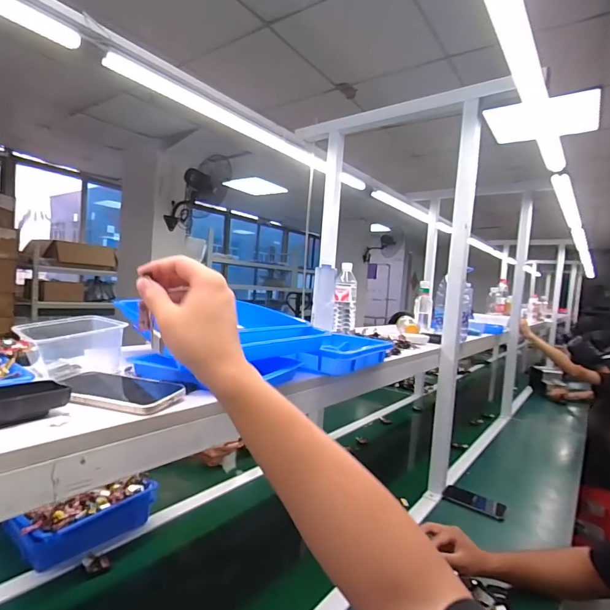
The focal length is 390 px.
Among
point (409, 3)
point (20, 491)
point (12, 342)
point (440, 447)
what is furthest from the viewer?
point (409, 3)

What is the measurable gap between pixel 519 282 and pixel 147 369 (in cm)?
164.0

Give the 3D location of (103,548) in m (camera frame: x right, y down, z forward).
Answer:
(-0.407, 0.491, 0.780)

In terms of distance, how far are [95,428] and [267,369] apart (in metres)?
0.343

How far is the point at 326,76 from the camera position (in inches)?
78.50

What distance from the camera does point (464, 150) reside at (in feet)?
3.331

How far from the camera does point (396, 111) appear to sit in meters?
1.149

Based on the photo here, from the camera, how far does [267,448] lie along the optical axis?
32.8 centimetres

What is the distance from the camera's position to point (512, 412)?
168.5 cm

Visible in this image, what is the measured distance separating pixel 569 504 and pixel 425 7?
188.6 cm

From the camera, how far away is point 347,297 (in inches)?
45.01

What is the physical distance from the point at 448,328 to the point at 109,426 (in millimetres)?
880

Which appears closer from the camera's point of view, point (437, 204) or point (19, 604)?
point (19, 604)

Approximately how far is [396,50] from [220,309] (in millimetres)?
1903

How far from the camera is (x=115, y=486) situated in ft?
2.668

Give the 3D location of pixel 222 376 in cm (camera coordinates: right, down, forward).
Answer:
(-6.9, 6.0, 32.5)

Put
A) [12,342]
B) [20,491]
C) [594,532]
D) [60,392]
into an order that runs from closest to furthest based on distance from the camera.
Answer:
1. [20,491]
2. [60,392]
3. [12,342]
4. [594,532]

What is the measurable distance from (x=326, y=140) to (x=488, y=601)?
125.2 cm

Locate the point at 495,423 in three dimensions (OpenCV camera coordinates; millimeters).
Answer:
(810, 502, 1643)

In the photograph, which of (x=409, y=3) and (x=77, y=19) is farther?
(x=409, y=3)

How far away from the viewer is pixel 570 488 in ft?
4.049

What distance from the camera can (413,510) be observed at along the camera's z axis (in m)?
1.047
